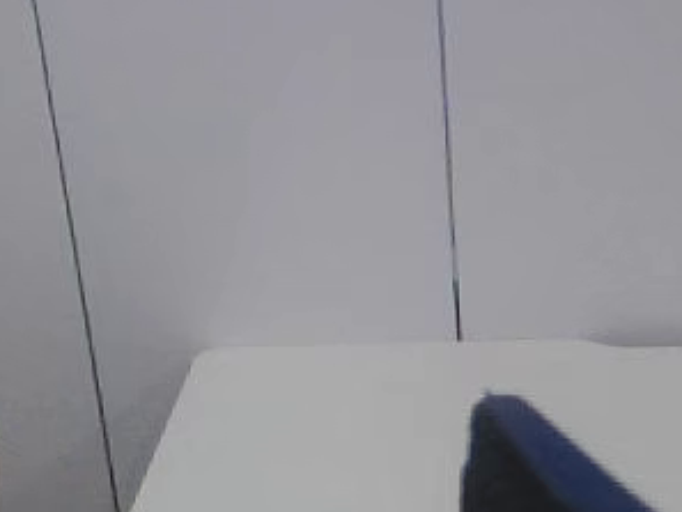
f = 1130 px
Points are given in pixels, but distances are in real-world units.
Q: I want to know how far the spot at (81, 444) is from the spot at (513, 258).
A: approx 52.3 centimetres
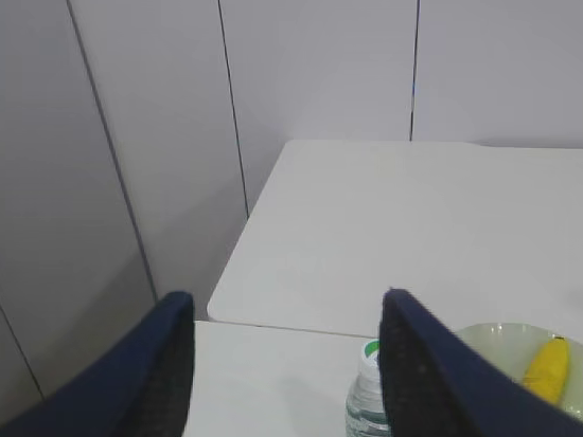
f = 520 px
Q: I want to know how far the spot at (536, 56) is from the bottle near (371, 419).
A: approx 84.7 centimetres
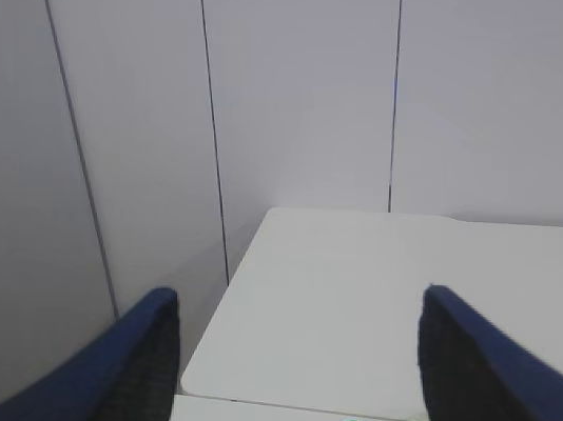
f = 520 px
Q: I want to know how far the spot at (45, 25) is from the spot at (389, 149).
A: approx 77.0 centimetres
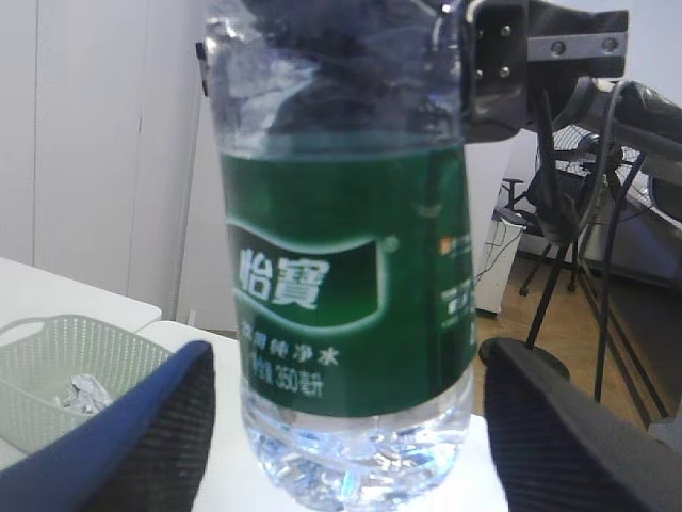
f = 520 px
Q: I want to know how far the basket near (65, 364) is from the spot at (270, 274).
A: approx 69.4 centimetres
